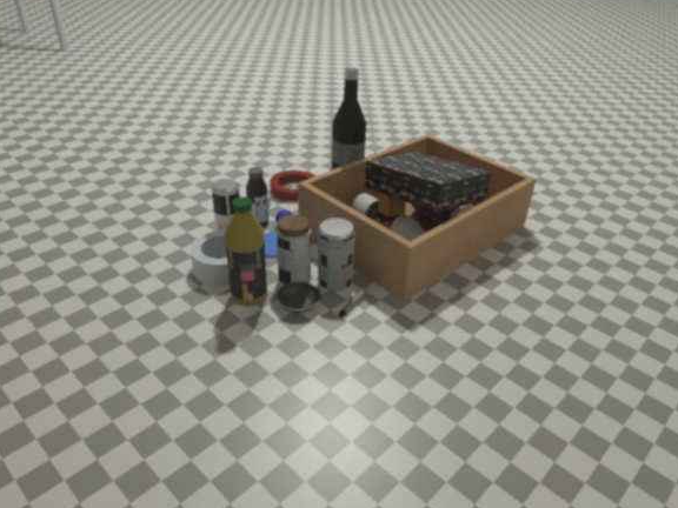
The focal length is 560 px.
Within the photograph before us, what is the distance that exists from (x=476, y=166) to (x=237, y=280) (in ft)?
2.029

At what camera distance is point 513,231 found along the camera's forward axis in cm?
120.5

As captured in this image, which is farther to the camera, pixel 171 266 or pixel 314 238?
pixel 314 238

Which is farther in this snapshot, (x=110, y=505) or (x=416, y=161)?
(x=416, y=161)

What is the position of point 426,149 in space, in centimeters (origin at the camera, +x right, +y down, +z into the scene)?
(21.3, -25.3, 134.5)

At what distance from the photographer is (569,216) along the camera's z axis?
127.6 cm

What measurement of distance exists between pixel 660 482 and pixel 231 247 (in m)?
0.700

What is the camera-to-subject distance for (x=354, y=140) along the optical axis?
3.936 feet

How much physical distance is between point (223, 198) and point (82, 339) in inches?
13.68

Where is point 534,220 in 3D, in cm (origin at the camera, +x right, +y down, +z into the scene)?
(44.5, -7.7, 125.8)

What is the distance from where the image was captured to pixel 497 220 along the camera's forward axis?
1124 mm

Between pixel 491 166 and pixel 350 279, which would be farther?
pixel 491 166

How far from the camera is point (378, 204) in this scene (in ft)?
3.736

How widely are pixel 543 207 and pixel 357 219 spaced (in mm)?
536

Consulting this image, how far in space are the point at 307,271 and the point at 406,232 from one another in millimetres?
224

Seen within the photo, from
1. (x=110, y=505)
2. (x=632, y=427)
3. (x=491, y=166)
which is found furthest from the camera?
(x=491, y=166)

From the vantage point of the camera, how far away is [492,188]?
4.076 feet

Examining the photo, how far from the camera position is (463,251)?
1080mm

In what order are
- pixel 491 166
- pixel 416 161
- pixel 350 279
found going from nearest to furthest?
pixel 350 279, pixel 416 161, pixel 491 166

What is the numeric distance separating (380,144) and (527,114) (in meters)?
0.567

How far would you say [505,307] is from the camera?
3.297ft

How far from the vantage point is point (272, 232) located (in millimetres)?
1178

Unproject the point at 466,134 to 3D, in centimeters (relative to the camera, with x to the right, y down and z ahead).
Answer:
(38.1, -35.7, 165.3)
